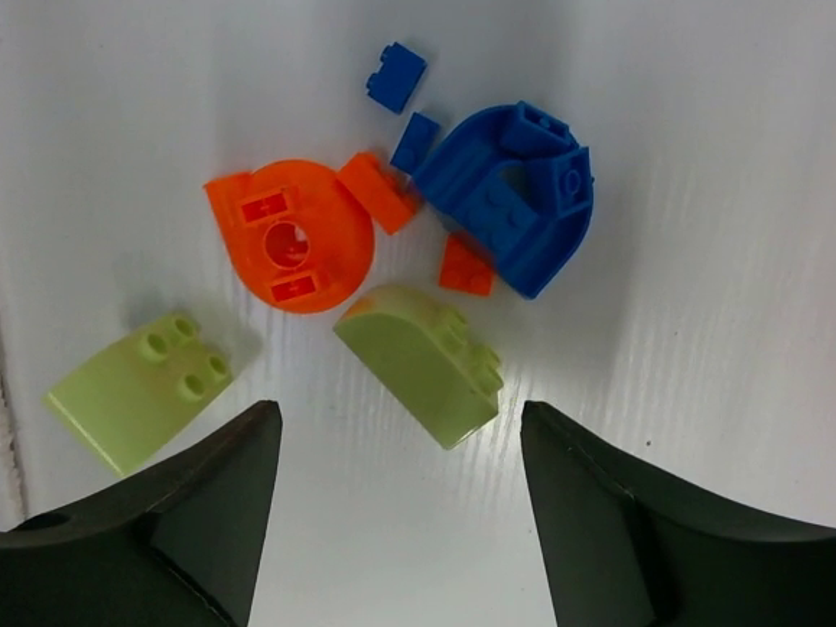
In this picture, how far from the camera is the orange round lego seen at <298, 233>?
17.4 centimetres.
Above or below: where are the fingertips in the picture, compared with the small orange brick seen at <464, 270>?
Below.
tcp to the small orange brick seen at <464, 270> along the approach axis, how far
4.5 centimetres.
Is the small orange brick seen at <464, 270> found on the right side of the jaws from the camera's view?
Yep.
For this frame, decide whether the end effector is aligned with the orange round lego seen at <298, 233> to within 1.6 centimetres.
Nope.
